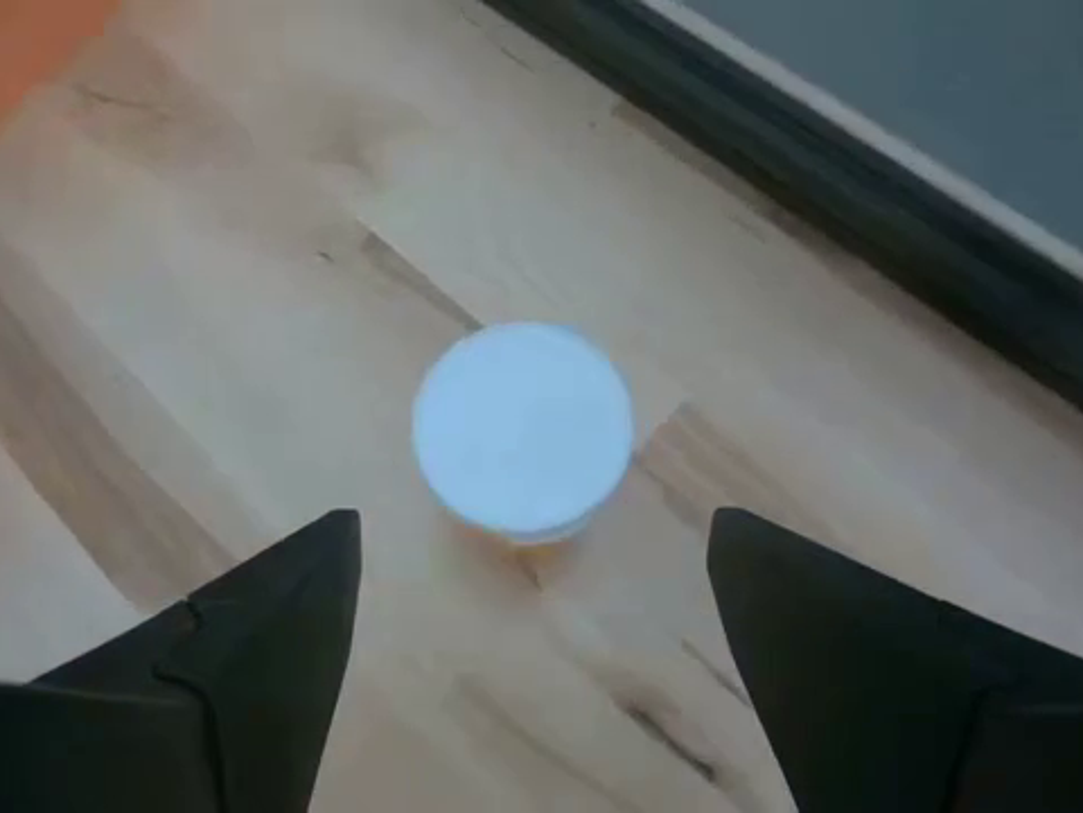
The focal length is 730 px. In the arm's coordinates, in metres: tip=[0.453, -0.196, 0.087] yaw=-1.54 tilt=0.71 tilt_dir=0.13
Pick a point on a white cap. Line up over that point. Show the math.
White cap: at (522, 430)
Going straight down, the gripper lands at: (534, 597)
Offset right in the image ~ -0.002 m
Offset up in the image ~ 0.026 m
Image right, in the arm's axes = (cos(yaw), sin(yaw)) = (cos(-1.54), sin(-1.54)) = (0.031, -1.000)
Image up, in the arm's axes = (-sin(yaw), cos(yaw)) = (1.000, 0.031)
Move = offset right * image right + offset up * image up = -0.002 * (0.031, -1.000) + 0.026 * (1.000, 0.031) = (0.026, 0.003) m
Goal = tip + move = (0.453, -0.196) + (0.026, 0.003) = (0.479, -0.193) m
Length of the move = sqrt(0.026**2 + 0.003**2) = 0.026 m
Lined up already (within 0.02 m)? 0.026 >= 0.02, so no
